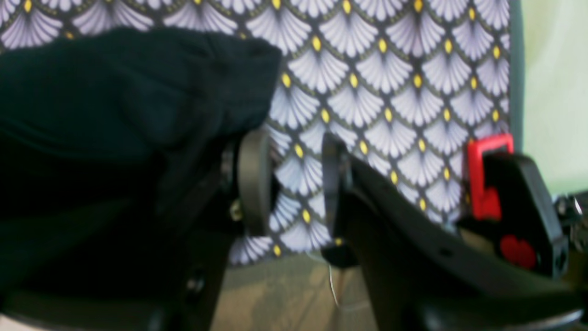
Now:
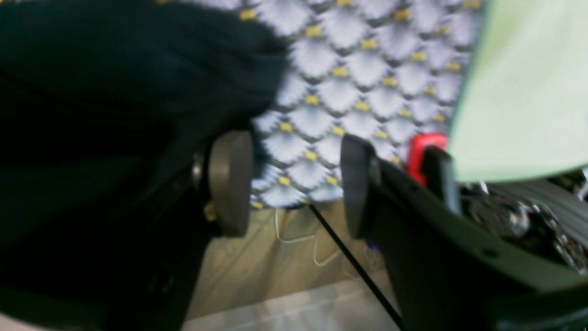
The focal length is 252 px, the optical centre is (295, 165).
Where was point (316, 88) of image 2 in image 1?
[326, 104]
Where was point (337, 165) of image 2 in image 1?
hidden
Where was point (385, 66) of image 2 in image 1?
[405, 67]
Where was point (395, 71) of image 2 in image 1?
[419, 69]
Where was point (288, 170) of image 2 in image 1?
[307, 202]
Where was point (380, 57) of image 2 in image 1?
[396, 57]
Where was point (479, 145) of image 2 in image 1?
[561, 146]
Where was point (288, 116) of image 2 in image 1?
[299, 139]
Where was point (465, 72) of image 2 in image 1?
[509, 57]
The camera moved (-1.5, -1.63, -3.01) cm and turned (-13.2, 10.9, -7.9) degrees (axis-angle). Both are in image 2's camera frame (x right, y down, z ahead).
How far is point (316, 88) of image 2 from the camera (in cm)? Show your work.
In image 1: (326, 104)
Lens distortion: small
With the camera's turn undone = (326, 104) rotated by (13.2, -10.9, 7.9) degrees = (291, 41)
Parallax in y = 41 - 88 = -47 px
Pixels from centre = 41 - 165 = -124 px
Depth = (focal length * move down - pixels from centre * move ahead) / parallax = (252 * (-1.63) - (-124) * (-3.01)) / (-47) = (-410.76 - 373.24) / (-47) = -784 / (-47) = 16.7 cm
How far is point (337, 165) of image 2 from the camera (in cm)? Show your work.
In image 1: hidden, so can't triangulate
Estimated depth ≈ 19.3 cm
